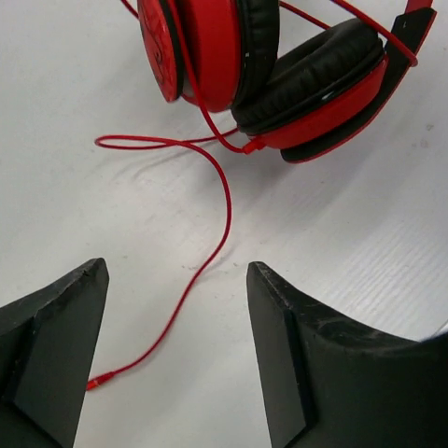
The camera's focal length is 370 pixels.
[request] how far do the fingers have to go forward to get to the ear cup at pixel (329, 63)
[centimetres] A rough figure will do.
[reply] 9 centimeters
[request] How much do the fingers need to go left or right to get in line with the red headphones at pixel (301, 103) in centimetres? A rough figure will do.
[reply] right by 6 centimeters
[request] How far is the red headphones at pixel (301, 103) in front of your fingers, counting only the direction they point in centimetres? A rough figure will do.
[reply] 9 centimeters
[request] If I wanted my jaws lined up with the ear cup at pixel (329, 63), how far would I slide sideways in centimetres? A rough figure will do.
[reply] right by 7 centimeters
